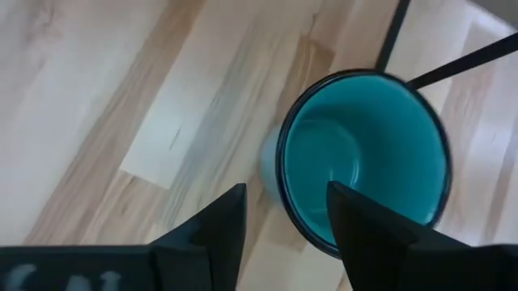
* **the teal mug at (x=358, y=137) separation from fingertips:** 14.5 centimeters
